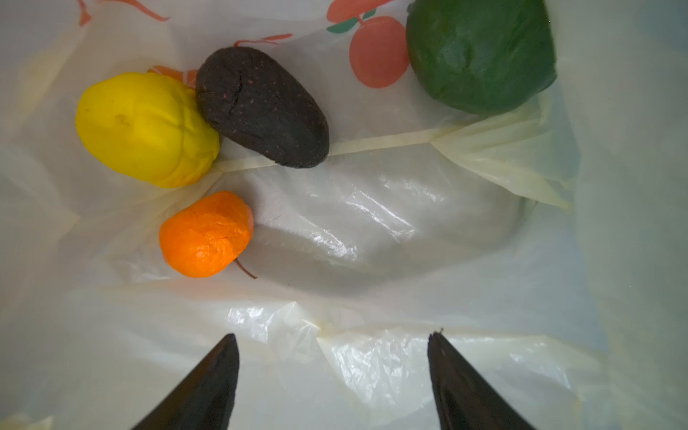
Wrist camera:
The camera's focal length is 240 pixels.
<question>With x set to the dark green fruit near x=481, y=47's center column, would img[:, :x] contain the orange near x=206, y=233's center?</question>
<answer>Yes.</answer>
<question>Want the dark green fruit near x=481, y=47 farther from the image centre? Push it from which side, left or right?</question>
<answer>Left.</answer>
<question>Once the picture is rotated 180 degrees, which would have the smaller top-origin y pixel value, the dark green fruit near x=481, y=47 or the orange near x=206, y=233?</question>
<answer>The orange.</answer>
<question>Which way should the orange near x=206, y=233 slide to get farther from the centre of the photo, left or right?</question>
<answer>Left.</answer>
